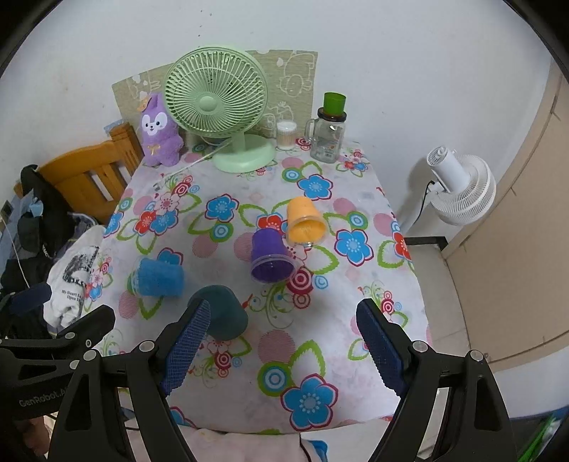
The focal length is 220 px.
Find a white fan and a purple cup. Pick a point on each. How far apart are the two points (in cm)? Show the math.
White fan: pixel (458, 188), depth: about 54.4 cm
Purple cup: pixel (271, 257), depth: about 31.7 cm
Difference across the image: about 64.1 cm
Depth difference = 54.4 - 31.7 = 22.7 cm
Distance = sqrt(difference across the image^2 + depth difference^2) = sqrt(64.1^2 + 22.7^2) = 68.0 cm
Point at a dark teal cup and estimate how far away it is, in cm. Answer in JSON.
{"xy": [223, 311], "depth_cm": 23.9}
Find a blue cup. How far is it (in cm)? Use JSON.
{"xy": [158, 277], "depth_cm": 31.1}
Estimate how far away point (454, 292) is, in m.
1.09
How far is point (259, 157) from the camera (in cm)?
53.6
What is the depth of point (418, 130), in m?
0.59
